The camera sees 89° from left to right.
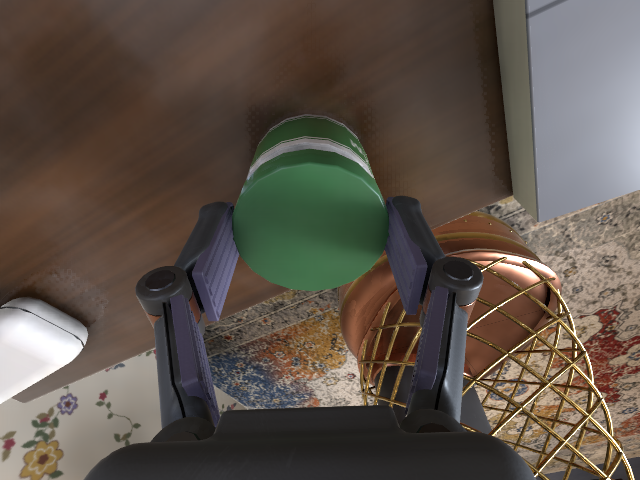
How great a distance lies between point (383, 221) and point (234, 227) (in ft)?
0.198

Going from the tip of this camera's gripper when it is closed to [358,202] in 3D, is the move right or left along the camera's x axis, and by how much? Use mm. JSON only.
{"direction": "right", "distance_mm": 19}

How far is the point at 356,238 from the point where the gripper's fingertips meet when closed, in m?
0.019

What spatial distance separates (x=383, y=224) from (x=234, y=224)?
6.0 centimetres

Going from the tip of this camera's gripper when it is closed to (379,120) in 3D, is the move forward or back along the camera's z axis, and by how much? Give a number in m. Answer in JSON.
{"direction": "forward", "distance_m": 0.033}

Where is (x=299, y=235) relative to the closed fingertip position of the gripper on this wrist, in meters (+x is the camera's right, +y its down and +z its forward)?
(-0.005, -0.001, -0.001)

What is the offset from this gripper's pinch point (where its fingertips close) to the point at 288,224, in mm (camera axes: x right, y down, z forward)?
(-9, -5, -4)

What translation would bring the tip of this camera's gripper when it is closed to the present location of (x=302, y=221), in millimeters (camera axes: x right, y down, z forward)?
(-3, -6, -5)

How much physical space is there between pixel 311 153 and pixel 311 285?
6.2cm

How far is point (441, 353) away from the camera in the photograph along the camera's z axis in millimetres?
78

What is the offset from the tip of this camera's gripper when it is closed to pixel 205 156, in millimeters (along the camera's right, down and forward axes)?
(-59, -44, 43)

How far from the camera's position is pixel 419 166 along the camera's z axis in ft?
0.607

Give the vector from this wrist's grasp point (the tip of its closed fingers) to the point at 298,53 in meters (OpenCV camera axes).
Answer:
(-0.006, -0.084, 0.014)

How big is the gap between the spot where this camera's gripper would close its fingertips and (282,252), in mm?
15

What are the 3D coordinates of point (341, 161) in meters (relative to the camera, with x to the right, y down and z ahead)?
(0.008, -0.030, 0.123)

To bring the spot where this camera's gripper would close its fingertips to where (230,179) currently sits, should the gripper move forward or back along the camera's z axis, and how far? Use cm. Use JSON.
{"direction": "forward", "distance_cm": 5.1}

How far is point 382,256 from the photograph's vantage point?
790 millimetres

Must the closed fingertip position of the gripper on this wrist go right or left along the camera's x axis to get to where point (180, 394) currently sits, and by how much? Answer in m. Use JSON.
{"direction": "left", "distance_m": 0.028}

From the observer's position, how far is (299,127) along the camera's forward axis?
0.150m

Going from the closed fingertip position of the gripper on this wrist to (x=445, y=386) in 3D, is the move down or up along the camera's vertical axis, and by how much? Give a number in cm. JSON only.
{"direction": "down", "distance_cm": 3.6}
